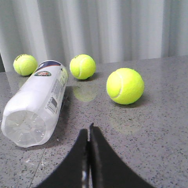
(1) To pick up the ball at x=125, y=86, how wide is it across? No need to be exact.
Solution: Close to 7 cm.
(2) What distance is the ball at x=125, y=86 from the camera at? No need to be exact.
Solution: I'd say 33 cm.
